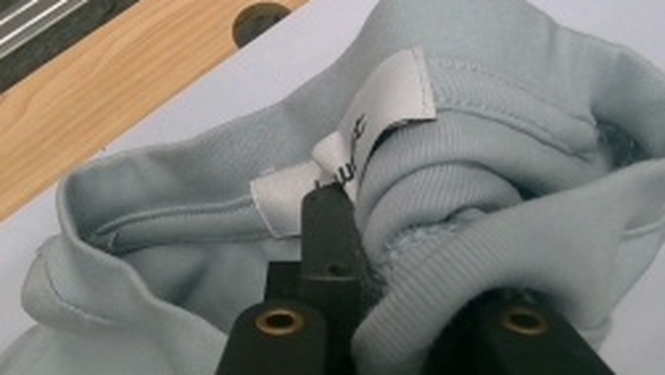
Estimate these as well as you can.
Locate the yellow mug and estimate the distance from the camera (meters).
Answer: Not in view
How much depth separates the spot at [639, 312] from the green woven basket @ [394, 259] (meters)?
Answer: Not in this picture
Depth of the spot at [455, 183] from the viewer (meters)?
Answer: 0.095m
What depth does the camera see the wooden strip @ [75, 106] at (meters)?
Answer: 0.404m
I'd like the distance from the camera to the spot at [460, 186]. (in meters)
Answer: 0.095m
